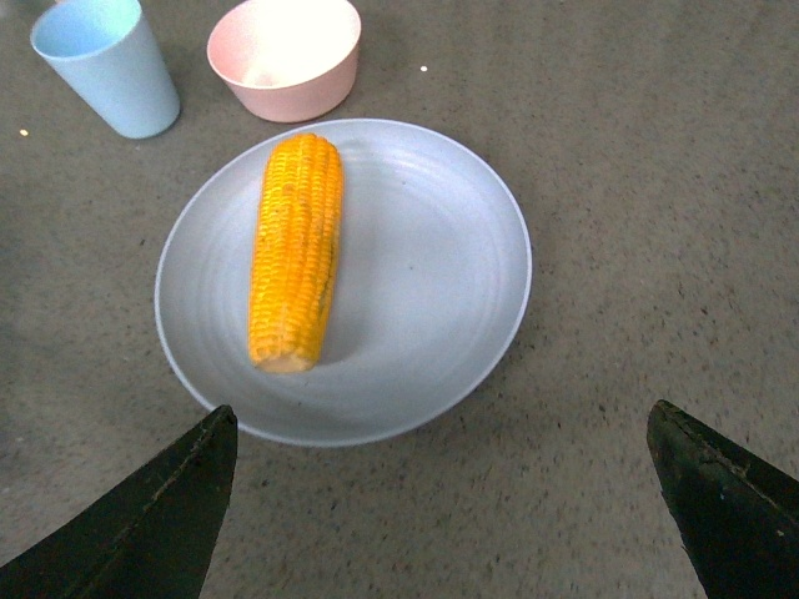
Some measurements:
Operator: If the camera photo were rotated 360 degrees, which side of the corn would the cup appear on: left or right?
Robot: Left.
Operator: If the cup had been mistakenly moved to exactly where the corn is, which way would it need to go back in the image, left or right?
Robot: Left.
